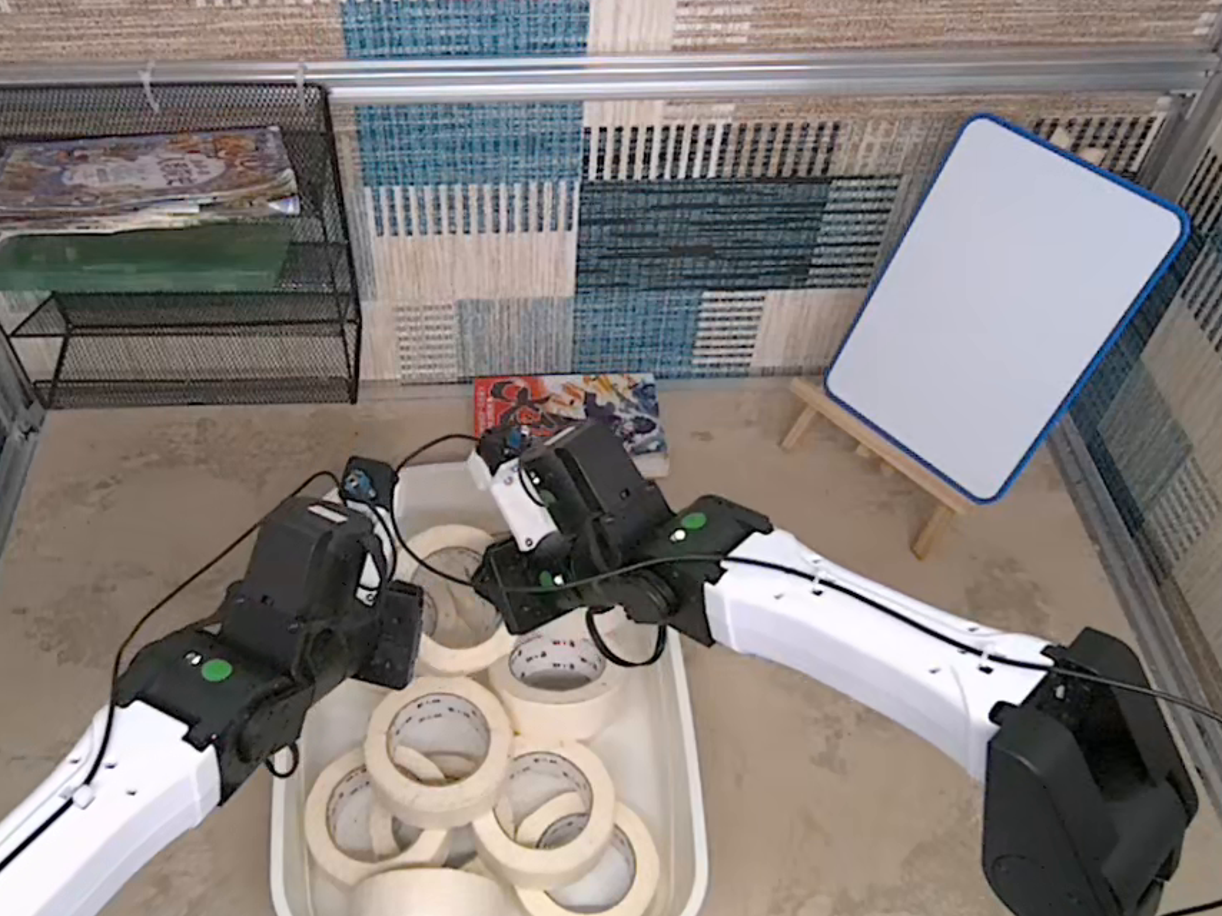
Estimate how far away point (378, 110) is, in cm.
101.4
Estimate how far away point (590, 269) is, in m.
1.166
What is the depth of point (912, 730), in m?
0.557
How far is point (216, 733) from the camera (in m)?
0.535
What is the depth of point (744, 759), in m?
0.949
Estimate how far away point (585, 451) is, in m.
0.682
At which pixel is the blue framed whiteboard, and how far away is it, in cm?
(1015, 259), 87.7 cm
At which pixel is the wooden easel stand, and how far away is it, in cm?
(847, 427), 108.8 cm
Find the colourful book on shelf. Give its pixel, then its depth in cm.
(215, 172), 87.8 cm
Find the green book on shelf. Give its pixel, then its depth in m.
(218, 255), 1.041 m
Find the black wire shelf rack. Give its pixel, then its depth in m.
(192, 234), 0.829 m
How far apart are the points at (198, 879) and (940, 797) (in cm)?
62.6
